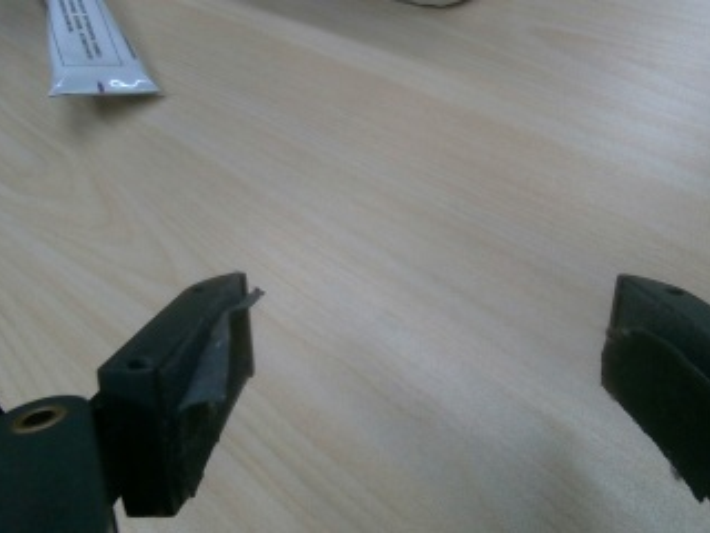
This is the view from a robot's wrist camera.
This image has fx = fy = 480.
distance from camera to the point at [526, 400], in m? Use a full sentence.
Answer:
Along the camera's viewing axis, the point at [526, 400] is 0.132 m out.
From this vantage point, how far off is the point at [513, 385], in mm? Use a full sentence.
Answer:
From the viewpoint of this photo, the point at [513, 385] is 135 mm away.
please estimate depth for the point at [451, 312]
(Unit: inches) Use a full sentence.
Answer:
From the lens, the point at [451, 312] is about 5.9 in away.
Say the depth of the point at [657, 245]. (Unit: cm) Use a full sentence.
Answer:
The point at [657, 245] appears at a camera distance of 15.1 cm.
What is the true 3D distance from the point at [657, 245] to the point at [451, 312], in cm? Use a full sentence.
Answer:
The actual distance between the point at [657, 245] and the point at [451, 312] is close to 7.1 cm.
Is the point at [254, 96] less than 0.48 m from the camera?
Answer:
Yep
